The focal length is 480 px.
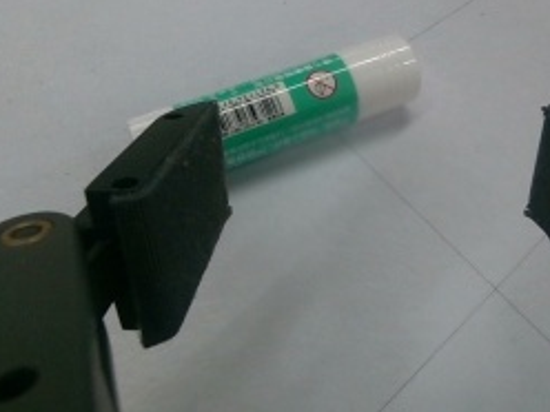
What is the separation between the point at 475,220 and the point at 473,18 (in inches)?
3.84

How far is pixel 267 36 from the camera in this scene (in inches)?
7.66

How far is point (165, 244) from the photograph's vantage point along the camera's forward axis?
0.277ft

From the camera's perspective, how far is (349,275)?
0.151 metres

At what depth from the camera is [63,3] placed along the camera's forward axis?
20.5cm

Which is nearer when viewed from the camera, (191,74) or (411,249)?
(411,249)

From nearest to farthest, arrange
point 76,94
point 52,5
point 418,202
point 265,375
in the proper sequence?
point 265,375 → point 418,202 → point 76,94 → point 52,5

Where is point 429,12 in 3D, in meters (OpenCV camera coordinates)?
(0.067, -0.085, 0.198)

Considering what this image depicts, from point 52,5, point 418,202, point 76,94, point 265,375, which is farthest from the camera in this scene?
point 52,5

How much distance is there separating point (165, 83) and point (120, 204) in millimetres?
119

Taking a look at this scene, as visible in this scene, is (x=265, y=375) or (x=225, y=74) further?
(x=225, y=74)

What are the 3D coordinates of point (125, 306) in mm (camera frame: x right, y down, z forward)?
(-25, 17, 86)

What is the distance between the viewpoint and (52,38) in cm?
19.7

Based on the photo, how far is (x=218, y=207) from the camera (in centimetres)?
11.1

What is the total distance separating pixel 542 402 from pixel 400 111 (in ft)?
0.352

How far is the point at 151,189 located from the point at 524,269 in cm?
12.4

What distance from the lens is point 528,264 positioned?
148 millimetres

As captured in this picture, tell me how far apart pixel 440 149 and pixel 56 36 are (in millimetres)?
154

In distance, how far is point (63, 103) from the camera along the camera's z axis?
7.23 inches

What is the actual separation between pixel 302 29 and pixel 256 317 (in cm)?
11.8

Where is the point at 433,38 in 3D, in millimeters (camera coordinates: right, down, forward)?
(67, -70, 192)

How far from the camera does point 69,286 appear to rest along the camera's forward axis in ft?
0.229

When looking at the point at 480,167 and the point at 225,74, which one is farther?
the point at 225,74
